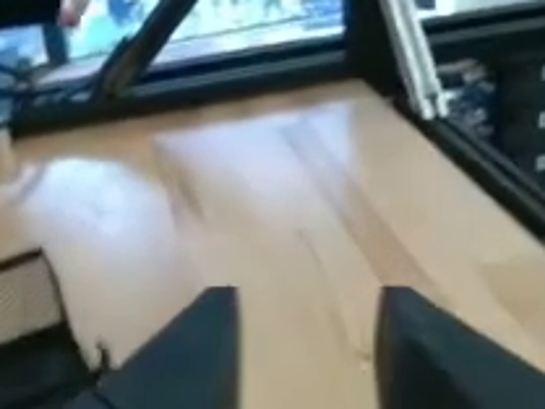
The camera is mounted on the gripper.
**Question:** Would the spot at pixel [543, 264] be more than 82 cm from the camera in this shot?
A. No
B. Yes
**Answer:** A

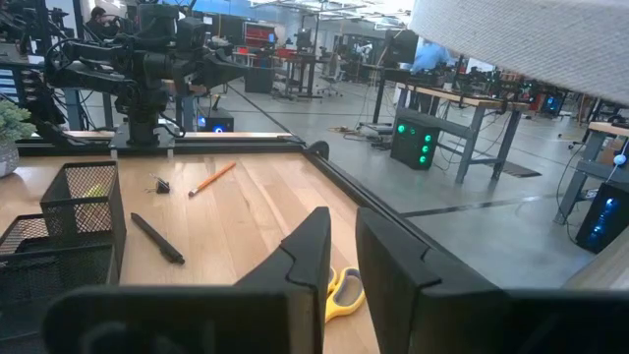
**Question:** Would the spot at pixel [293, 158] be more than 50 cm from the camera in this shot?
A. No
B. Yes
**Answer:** B

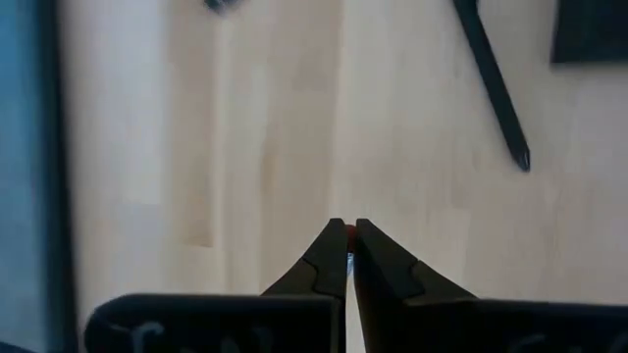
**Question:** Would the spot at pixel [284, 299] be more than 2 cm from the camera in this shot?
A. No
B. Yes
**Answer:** B

